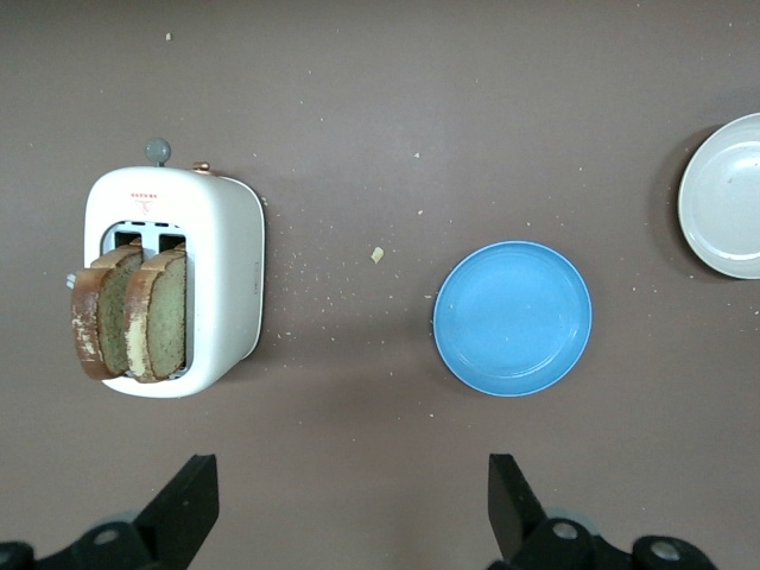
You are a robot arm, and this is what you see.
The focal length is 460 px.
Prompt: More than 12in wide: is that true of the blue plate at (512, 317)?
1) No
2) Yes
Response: 1

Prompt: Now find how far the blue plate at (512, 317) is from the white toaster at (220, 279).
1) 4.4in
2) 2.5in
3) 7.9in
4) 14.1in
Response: 4

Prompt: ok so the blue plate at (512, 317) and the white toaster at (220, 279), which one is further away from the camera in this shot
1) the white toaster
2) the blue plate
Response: 2

